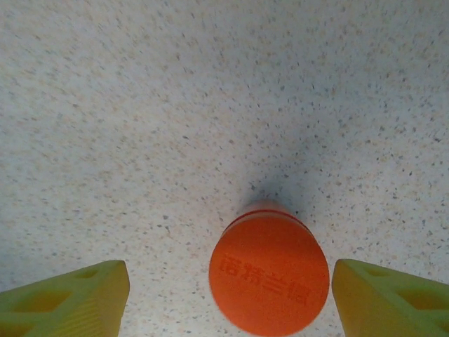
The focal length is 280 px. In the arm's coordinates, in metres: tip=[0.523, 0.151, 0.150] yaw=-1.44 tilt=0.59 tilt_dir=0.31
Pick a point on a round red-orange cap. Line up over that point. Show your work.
Round red-orange cap: at (269, 270)
Spot straight below the gripper: (235, 260)
Gap right in the picture ≈ 0.014 m
Gap up in the picture ≈ -0.004 m
Picture right, in the arm's axes = (cos(yaw), sin(yaw)) = (cos(-1.44), sin(-1.44)) = (0.130, -0.991)
Picture up, in the arm's axes = (-sin(yaw), cos(yaw)) = (0.991, 0.130)
Move = gap right * picture right + gap up * picture up = 0.014 * (0.130, -0.991) + (-0.004) * (0.991, 0.130) = (-0.002, -0.014) m
New position = tip + move = (0.523, 0.151) + (-0.002, -0.014) = (0.521, 0.137) m
Distance to move = sqrt((-0.002)^2 + (-0.014)^2) = 0.014 m
Lined up already (within 0.02 m)? 0.014 < 0.02, so yes
